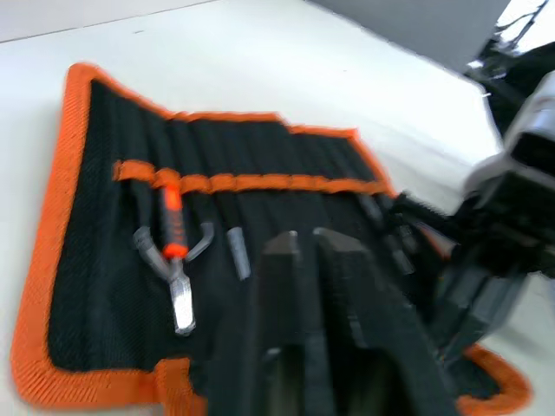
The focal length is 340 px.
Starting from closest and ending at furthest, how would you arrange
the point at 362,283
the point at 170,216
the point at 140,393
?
the point at 362,283
the point at 140,393
the point at 170,216

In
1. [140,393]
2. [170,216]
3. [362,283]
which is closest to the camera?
[362,283]

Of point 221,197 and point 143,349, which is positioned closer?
point 143,349

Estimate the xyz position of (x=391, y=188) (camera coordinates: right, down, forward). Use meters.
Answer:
(0.079, -0.012, 0.236)

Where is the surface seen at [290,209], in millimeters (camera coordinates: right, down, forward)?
(8, 2, 191)

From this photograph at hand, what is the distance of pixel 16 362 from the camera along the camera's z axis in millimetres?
96

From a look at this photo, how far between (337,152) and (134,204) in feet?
0.494

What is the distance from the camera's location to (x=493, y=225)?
0.171 m

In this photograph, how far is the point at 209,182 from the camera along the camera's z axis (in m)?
0.183

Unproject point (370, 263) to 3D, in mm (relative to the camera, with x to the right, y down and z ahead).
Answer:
(20, 12, 72)

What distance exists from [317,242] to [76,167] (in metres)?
0.119

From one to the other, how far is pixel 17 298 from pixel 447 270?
177 millimetres

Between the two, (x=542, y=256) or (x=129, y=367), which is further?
(x=542, y=256)

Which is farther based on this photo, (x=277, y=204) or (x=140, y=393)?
(x=277, y=204)

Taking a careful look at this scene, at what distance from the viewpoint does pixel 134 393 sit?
0.331 ft

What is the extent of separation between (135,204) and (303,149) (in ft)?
0.413

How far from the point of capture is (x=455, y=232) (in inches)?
7.26

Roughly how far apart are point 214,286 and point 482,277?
12.2 cm

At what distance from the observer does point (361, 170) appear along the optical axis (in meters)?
0.244

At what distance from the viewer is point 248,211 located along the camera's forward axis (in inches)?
6.99

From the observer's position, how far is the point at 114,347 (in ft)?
0.355

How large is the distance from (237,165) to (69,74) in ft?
0.324

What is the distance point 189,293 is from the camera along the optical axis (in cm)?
13.4
